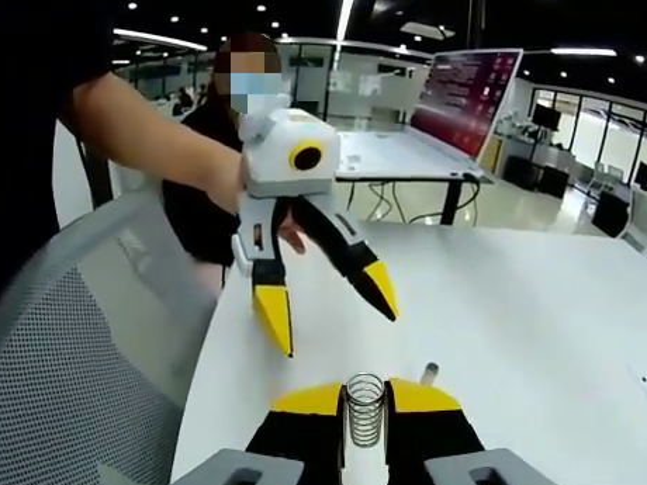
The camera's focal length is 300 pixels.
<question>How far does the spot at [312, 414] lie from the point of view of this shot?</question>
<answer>approximately 0.083 meters</answer>
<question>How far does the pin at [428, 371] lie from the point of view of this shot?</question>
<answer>approximately 0.218 meters</answer>
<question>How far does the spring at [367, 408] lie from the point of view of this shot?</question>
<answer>approximately 0.108 meters</answer>
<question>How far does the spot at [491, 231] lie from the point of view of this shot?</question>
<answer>approximately 0.620 meters</answer>
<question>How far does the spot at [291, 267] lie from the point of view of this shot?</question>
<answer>approximately 0.453 meters</answer>
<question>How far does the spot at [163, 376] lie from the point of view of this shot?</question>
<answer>approximately 0.250 meters</answer>
